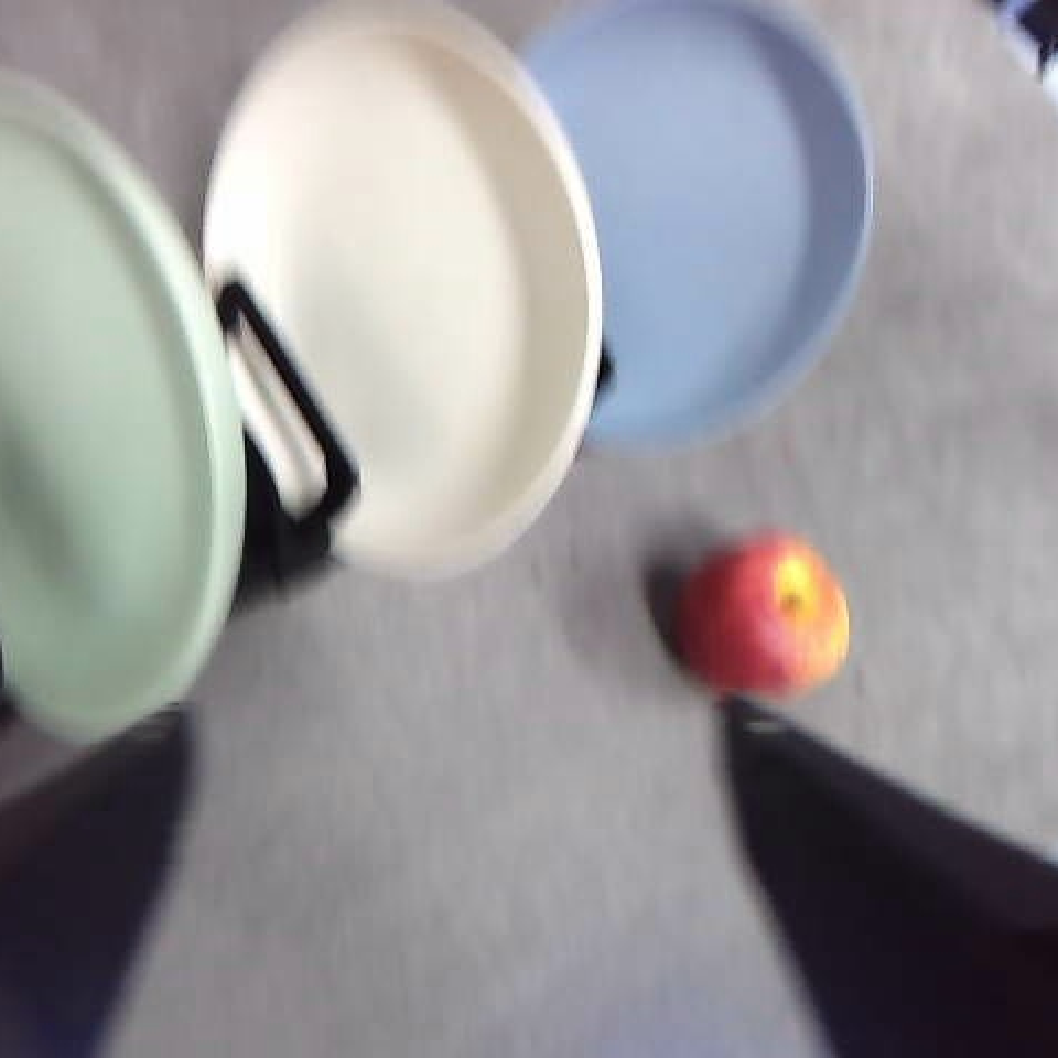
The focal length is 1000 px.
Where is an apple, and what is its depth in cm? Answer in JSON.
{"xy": [763, 611], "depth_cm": 44.1}
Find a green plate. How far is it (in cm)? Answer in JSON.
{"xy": [54, 380], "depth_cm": 34.0}
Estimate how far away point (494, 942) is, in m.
0.40
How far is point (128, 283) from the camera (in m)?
0.30
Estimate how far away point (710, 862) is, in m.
0.45
